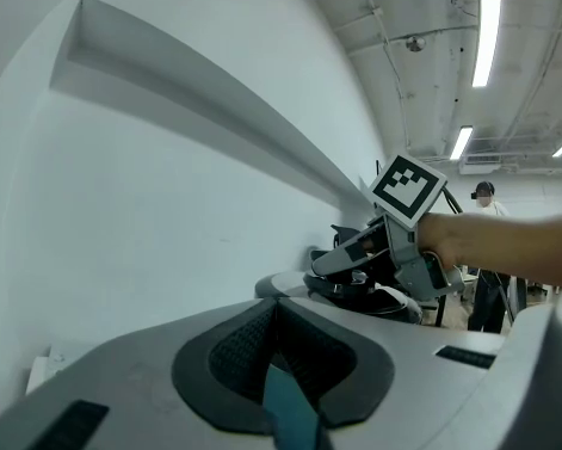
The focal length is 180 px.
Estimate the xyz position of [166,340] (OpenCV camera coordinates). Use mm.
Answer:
(-42, 45, 55)

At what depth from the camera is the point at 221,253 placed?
56.7 cm

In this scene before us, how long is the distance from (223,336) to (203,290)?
52.5cm

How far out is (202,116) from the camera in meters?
0.47

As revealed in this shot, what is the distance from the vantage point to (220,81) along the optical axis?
0.39 metres

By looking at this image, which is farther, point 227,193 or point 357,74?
point 357,74

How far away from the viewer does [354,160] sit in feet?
4.09

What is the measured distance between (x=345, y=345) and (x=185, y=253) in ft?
1.66

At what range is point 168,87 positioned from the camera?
376 mm

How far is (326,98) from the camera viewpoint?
0.86 metres

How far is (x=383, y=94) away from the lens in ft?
6.37

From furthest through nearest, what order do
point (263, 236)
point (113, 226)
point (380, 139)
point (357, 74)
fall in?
1. point (380, 139)
2. point (357, 74)
3. point (263, 236)
4. point (113, 226)

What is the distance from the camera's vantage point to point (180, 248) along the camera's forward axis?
18.12 inches

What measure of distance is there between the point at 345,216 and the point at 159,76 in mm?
1482

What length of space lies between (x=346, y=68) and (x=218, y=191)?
5.792ft

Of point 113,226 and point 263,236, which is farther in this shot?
point 263,236

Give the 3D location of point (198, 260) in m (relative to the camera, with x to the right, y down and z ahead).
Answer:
(-0.243, 0.110, 0.504)

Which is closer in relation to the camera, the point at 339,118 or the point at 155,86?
the point at 155,86

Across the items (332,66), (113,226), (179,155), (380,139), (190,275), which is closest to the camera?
(113,226)

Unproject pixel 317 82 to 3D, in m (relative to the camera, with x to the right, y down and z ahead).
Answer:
(0.203, -0.739, 0.777)

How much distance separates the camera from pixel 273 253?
776mm

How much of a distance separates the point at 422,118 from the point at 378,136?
38.63 inches

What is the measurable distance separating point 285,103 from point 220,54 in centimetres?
28.3
